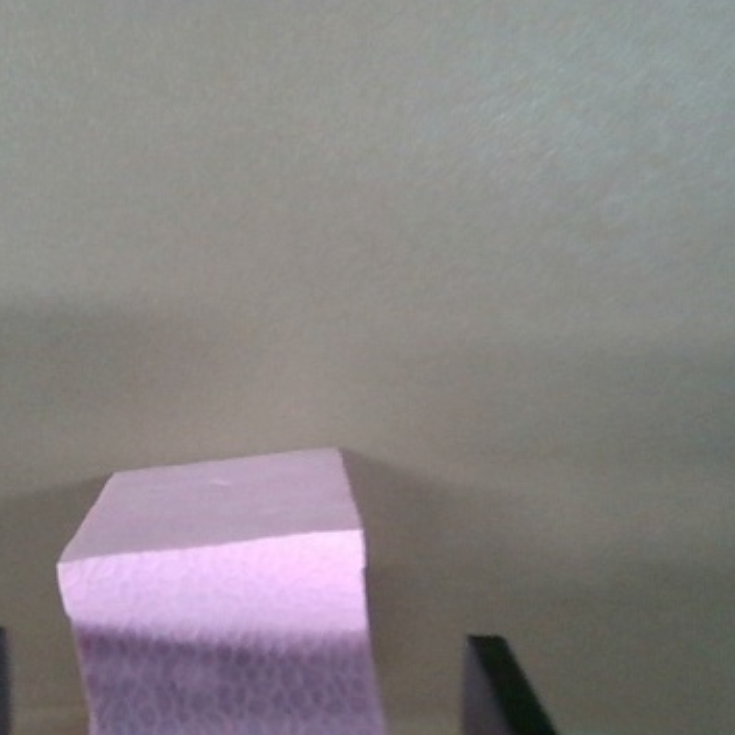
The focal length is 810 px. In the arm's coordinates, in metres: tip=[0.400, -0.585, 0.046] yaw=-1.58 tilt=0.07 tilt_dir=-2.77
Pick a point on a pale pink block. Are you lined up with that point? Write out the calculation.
Pale pink block: at (226, 646)
Going straight down, the gripper lands at: (237, 678)
Error right in the image ≈ -0.001 m
Error up in the image ≈ 0.018 m
Image right, in the arm's axes = (cos(yaw), sin(yaw)) = (cos(-1.58), sin(-1.58)) = (-0.009, -1.000)
Image up, in the arm's axes = (-sin(yaw), cos(yaw)) = (1.000, -0.009)
Move = error right × image right + error up × image up = -0.001 × (-0.009, -1.000) + 0.018 × (1.000, -0.009) = (0.018, 0.001) m
Goal = tip + move = (0.400, -0.585) + (0.018, 0.001) = (0.418, -0.584) m
Length of the move = √(0.018² + 0.001²) = 0.018 m
Lined up (within 0.02 m)? 0.018 < 0.02, so yes
